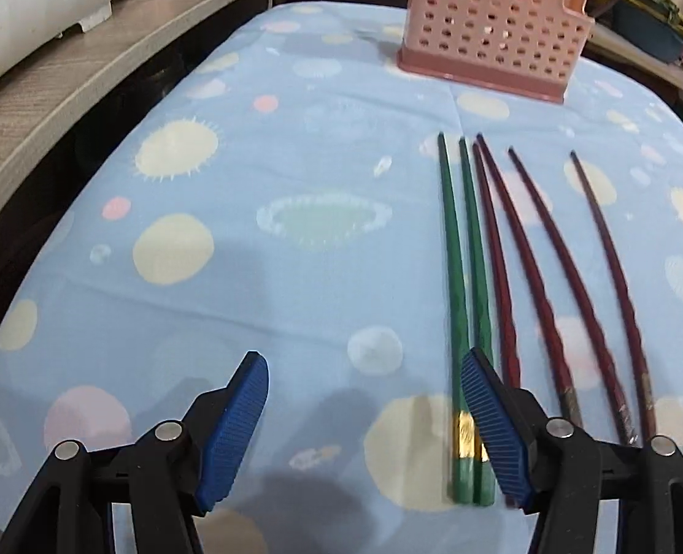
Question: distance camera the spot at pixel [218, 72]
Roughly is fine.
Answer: Approx. 0.31 m

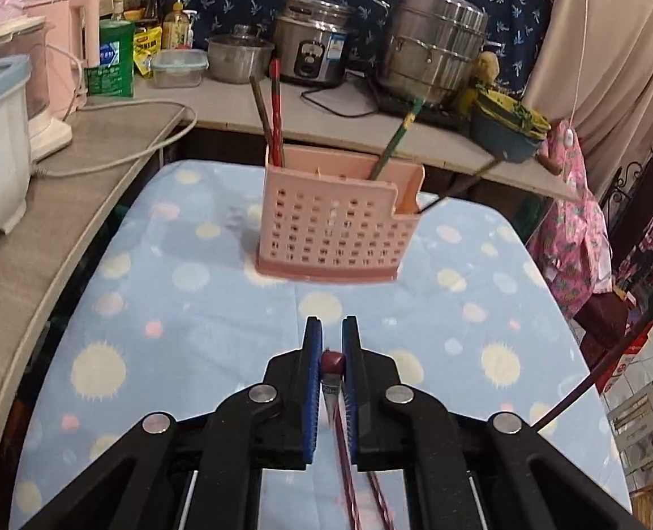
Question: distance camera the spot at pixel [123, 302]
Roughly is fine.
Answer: Approx. 0.35 m

